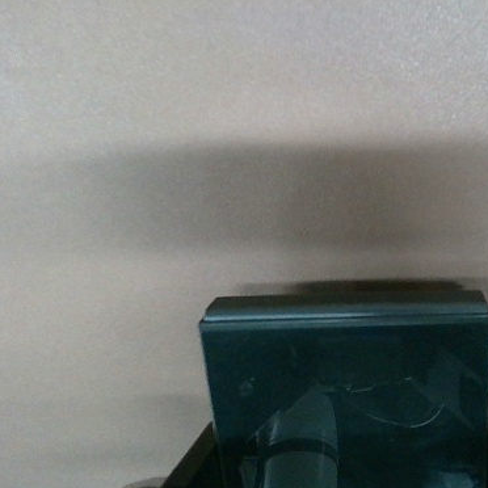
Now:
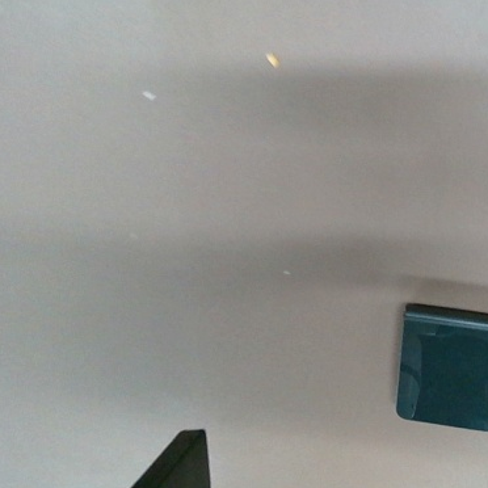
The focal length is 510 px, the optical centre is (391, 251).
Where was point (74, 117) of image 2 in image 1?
out of view
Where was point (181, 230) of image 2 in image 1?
out of view
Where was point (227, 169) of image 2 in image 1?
out of view
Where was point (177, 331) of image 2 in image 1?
out of view
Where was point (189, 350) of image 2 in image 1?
out of view
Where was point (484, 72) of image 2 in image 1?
out of view
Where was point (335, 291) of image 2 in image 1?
[76, 295]
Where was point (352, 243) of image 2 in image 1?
[87, 176]
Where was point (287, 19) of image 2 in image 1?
out of view
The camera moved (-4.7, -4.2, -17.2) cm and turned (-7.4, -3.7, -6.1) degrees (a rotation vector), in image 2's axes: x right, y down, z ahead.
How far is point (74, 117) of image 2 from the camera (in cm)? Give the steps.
Match in image 1: out of view, so can't triangulate
Depth: about 31.0 cm
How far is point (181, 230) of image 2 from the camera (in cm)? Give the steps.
Match in image 1: out of view, so can't triangulate
Depth: about 32.8 cm
